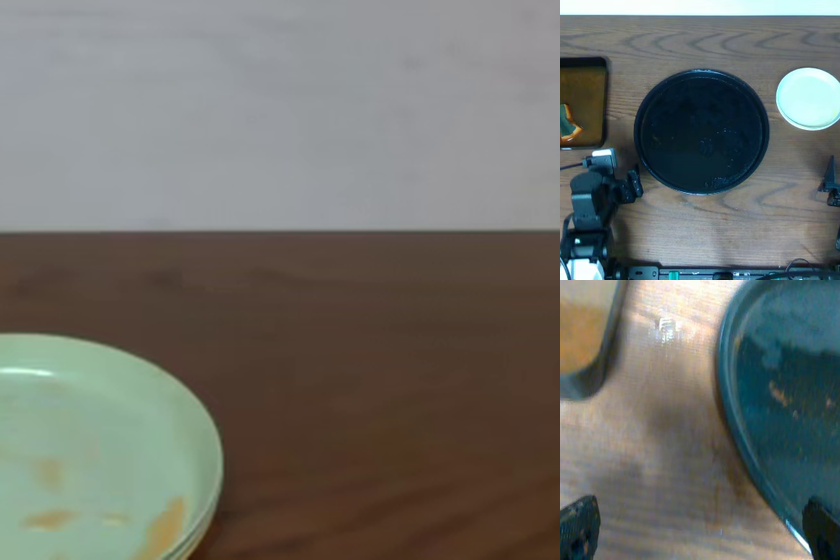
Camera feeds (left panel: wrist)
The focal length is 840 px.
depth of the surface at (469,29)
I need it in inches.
approx. 24.3 in
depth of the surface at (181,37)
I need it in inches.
approx. 22.3 in
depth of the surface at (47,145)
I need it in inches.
approx. 22.5 in
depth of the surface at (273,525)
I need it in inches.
approx. 14.0 in
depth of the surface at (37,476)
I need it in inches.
approx. 13.4 in
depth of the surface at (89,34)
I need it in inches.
approx. 21.6 in
